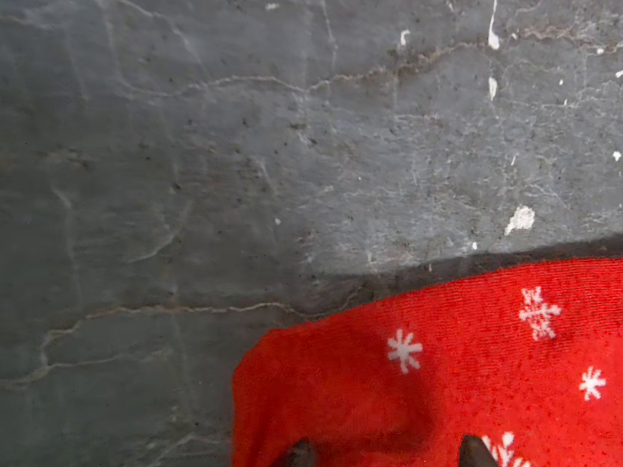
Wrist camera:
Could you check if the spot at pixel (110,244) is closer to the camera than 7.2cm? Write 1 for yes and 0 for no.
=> 0
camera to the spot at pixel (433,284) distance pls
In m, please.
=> 0.110m
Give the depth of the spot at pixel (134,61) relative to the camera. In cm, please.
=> 9.3cm
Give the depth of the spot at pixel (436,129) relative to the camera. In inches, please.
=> 4.2in
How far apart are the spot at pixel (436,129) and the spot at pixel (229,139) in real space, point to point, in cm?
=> 5.5cm
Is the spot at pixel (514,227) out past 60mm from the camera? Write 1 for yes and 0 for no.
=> 1
